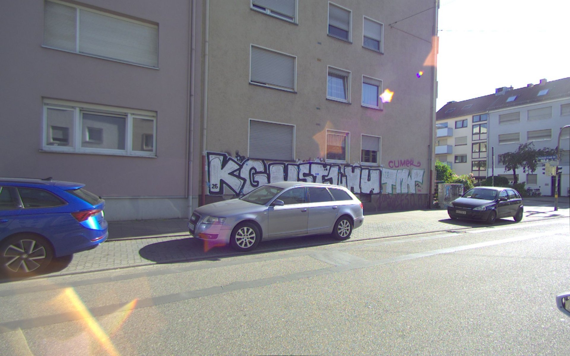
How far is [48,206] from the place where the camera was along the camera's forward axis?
189 inches

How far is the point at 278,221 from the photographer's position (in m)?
6.81

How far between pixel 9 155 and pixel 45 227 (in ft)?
15.8

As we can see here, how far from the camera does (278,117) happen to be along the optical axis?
1178 cm

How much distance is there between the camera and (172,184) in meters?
9.75

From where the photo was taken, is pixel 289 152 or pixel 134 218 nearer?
pixel 134 218

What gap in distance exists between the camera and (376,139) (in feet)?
48.5

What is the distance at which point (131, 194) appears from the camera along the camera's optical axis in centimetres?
914

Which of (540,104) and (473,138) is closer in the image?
(540,104)

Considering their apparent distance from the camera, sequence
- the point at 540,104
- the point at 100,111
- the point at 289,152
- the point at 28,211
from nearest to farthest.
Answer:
the point at 28,211
the point at 100,111
the point at 289,152
the point at 540,104

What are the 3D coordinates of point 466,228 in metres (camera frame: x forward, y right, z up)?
(9.77, 6.01, -1.54)

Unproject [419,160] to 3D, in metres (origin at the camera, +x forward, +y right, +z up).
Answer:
(16.40, 7.41, 1.07)

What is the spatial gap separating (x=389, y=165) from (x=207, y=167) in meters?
9.44

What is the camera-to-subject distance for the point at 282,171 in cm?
1191

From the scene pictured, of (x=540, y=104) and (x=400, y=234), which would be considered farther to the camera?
(x=540, y=104)

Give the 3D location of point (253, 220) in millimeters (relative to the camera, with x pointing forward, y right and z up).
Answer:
(6701, -775, -900)

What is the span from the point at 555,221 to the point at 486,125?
38437 mm

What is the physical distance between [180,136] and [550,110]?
4739cm

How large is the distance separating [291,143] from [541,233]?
29.0 ft

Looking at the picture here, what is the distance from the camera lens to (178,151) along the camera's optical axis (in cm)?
980

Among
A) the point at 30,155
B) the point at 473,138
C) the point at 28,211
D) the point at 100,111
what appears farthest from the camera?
the point at 473,138

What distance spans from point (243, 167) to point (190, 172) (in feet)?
6.57

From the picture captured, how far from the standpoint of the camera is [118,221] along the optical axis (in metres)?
8.82
